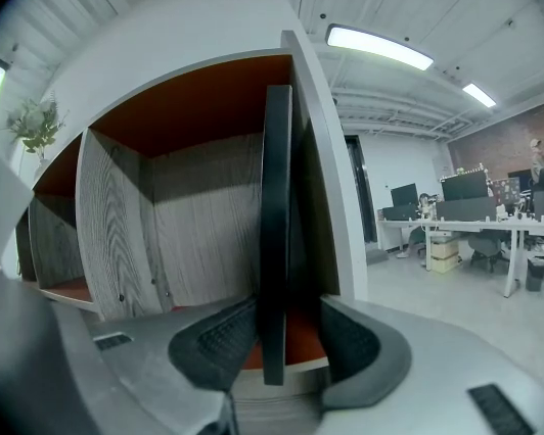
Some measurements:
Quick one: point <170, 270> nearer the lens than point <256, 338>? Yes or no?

No

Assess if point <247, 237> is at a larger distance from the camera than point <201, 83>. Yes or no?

Yes

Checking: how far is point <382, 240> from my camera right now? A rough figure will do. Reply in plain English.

The z-distance from the camera to point <382, 240> is 2523 millimeters.

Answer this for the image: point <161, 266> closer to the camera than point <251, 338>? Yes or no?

No

